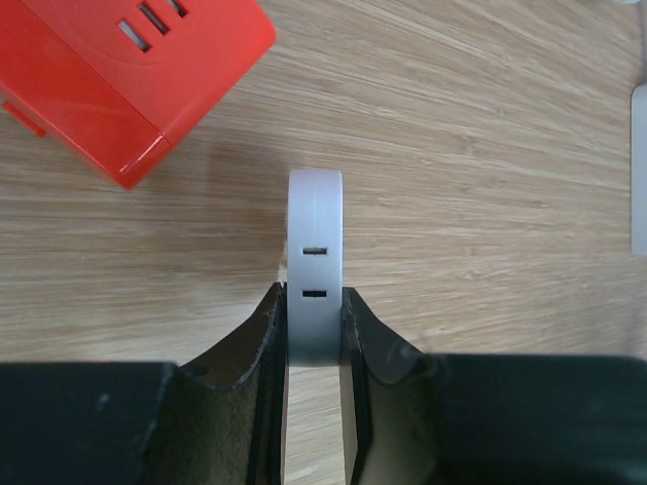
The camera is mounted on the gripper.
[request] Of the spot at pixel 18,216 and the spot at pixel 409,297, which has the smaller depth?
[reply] The spot at pixel 18,216, by the look of it.
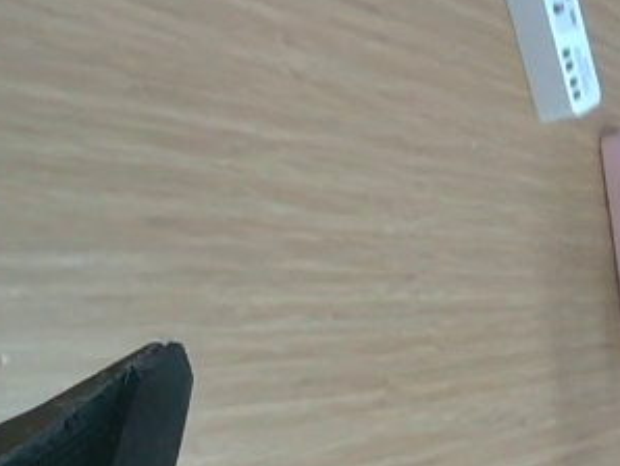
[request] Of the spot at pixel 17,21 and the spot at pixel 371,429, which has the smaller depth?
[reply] The spot at pixel 17,21, by the look of it.
